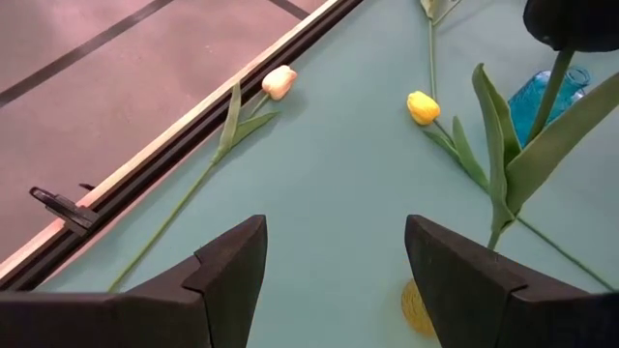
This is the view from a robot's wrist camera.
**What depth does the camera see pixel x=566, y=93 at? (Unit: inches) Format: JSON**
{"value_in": 13.5}

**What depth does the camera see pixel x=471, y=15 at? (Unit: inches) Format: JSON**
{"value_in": 20.5}

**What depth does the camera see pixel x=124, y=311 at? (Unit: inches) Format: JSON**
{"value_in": 1.4}

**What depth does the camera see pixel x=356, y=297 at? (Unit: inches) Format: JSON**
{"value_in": 13.0}

